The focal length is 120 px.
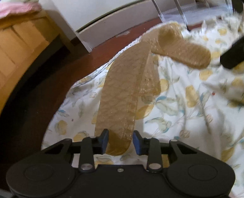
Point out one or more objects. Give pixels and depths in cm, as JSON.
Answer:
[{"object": "fruit-print white cloth", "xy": [184, 114], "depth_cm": 15.6}, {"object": "translucent amber plastic slipper", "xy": [119, 97], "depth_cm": 17.7}]

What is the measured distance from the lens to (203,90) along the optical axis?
142mm

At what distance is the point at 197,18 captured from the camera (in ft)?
0.806

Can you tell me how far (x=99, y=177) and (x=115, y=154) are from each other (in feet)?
0.332

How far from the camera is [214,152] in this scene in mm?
92

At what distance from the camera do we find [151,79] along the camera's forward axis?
0.210m

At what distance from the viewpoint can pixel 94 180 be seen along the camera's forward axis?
4.8 cm

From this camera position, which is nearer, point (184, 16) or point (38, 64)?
point (184, 16)

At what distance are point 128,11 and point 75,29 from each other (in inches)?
9.68

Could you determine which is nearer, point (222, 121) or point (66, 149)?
point (66, 149)

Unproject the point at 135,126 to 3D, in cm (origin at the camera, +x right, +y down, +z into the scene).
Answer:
(2.2, 4.5, 18.7)

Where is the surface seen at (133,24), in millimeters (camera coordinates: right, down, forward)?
(55, -373, 503)

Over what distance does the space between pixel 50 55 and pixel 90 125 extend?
2.934ft

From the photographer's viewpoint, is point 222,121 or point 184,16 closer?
point 222,121

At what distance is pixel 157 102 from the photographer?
0.197 metres

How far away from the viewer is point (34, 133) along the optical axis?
33.9 cm

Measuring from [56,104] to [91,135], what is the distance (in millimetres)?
240

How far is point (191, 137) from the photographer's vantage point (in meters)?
0.124
